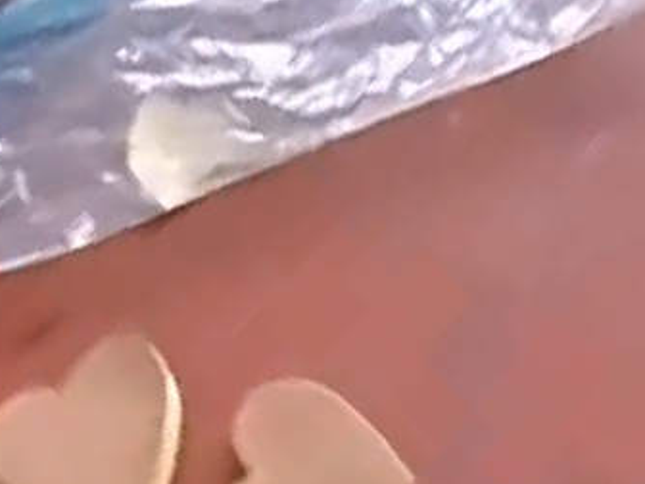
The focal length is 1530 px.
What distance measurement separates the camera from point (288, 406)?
26.4cm

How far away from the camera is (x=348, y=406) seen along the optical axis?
266 millimetres

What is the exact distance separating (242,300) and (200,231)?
15 millimetres

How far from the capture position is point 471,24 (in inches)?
11.20

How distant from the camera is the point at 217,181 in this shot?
0.283m

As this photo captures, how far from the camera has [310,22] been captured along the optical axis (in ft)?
0.958

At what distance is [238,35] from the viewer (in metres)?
0.293

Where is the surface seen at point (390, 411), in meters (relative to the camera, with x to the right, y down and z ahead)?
(0.012, 0.030, 0.267)

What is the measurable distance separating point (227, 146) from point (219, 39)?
0.022 meters

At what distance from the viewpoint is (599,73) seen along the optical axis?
0.287 m

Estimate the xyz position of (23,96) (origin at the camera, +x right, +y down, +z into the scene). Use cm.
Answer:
(-5.5, -2.7, 29.1)

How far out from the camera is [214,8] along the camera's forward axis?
296 millimetres

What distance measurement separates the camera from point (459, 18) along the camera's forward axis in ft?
0.936

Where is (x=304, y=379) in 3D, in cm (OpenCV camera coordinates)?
(-0.3, 2.4, 26.6)
